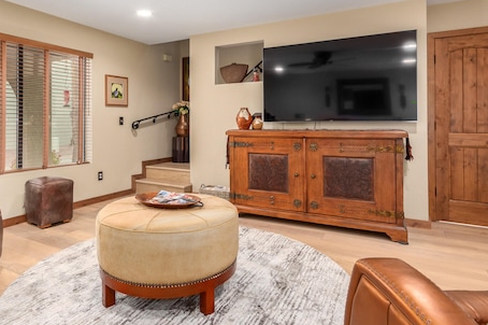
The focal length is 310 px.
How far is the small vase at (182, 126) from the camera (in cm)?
526.6
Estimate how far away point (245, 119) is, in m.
3.875
